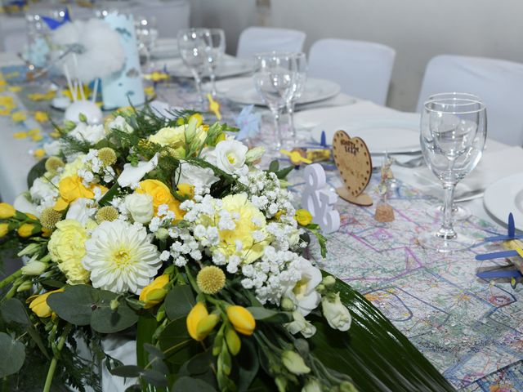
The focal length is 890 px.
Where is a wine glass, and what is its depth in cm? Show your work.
Pixel: (451, 156)
Endpoints: (444, 251), (456, 97)
Span in pixels = sqrt((456 - 444)^2 + (251 - 97)^2) = 154 px
True span ≈ 18.6 cm
Depth = focal length * true span / span in pixels = 890 * 18.6 / 154 = 107.5 cm
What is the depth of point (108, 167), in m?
1.050
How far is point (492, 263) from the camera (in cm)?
105.3
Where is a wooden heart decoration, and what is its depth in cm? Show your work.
Pixel: (352, 167)
Endpoints: (343, 131), (360, 205)
Span in pixels = sqrt((360 - 343)^2 + (205 - 131)^2) = 76 px
True span ≈ 10.4 cm
Depth = focal length * true span / span in pixels = 890 * 10.4 / 76 = 121.8 cm
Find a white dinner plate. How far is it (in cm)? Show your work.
Pixel: (252, 95)
Endpoints: (220, 92), (339, 91)
Span in pixels = sqrt((339 - 220)^2 + (92 - 91)^2) = 119 px
True span ≈ 23.5 cm
Depth = focal length * true span / span in pixels = 890 * 23.5 / 119 = 175.8 cm
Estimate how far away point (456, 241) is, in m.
1.106
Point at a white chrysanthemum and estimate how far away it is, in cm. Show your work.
Pixel: (121, 257)
Endpoints: (88, 239), (154, 276)
Span in pixels = sqrt((154 - 88)^2 + (276 - 239)^2) = 76 px
True span ≈ 7.7 cm
Depth = focal length * true span / span in pixels = 890 * 7.7 / 76 = 90.2 cm
